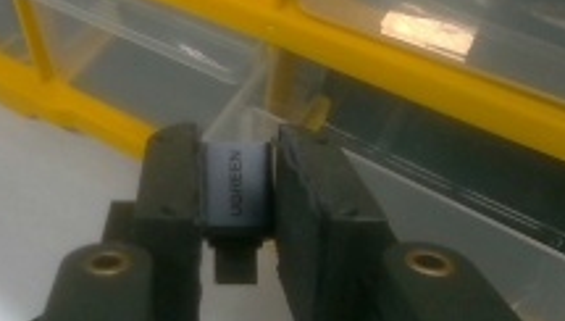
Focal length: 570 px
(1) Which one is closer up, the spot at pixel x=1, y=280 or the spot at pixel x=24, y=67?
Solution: The spot at pixel x=1, y=280
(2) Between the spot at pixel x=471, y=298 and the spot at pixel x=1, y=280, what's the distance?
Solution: Approx. 22.0 centimetres
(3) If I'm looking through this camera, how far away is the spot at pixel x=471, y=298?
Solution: Approx. 6.9 centimetres
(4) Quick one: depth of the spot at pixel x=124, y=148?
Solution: Approx. 26.3 centimetres
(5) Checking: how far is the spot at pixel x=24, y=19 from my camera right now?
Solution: Approx. 23.6 centimetres
